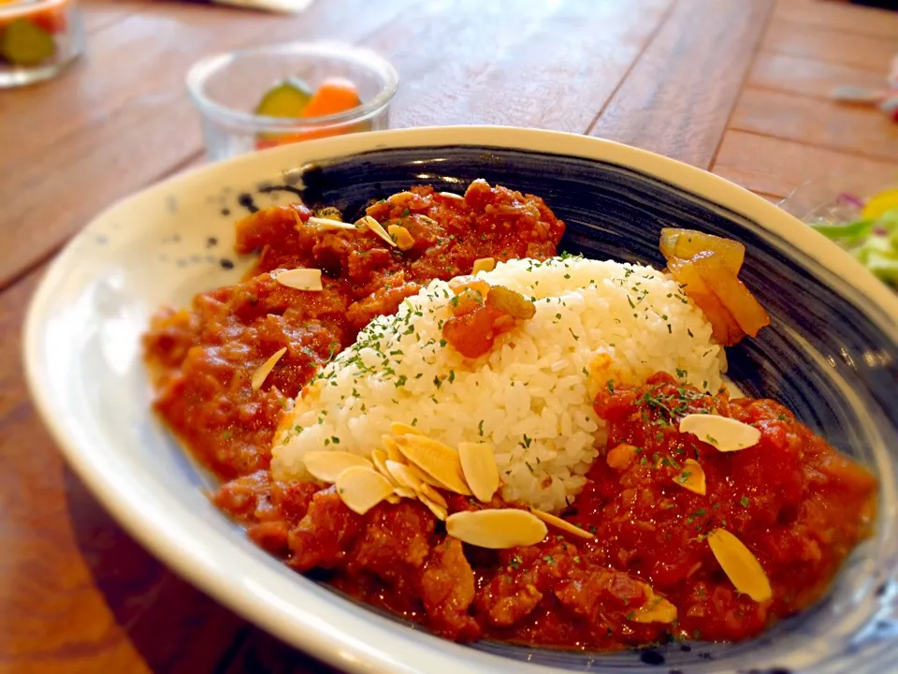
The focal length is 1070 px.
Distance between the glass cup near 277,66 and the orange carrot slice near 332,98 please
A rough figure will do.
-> 0.04 meters
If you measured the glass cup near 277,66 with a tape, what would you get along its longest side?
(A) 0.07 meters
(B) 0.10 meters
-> (A)
